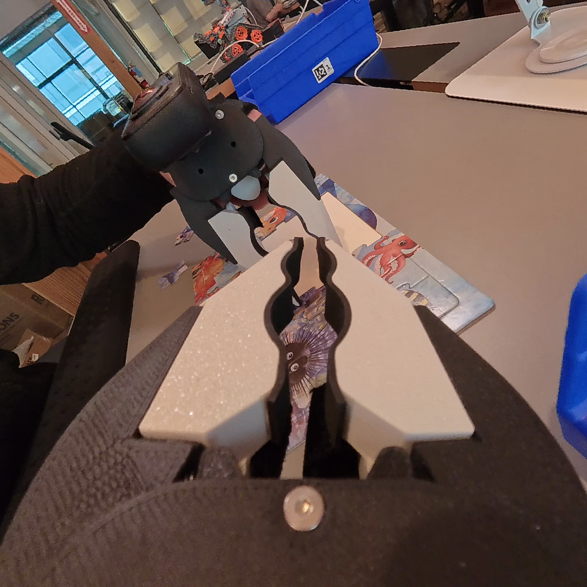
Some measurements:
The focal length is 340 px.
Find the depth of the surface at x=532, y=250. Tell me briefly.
About 21.1 centimetres from the camera.
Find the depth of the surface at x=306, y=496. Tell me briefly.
About 5.4 centimetres from the camera.
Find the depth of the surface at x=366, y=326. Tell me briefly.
About 8.8 centimetres from the camera.
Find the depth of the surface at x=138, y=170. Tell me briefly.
About 34.8 centimetres from the camera.
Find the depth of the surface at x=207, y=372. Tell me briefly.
About 7.7 centimetres from the camera.
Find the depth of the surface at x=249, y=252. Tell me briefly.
About 26.8 centimetres from the camera.
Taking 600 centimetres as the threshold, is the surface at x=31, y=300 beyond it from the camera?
no
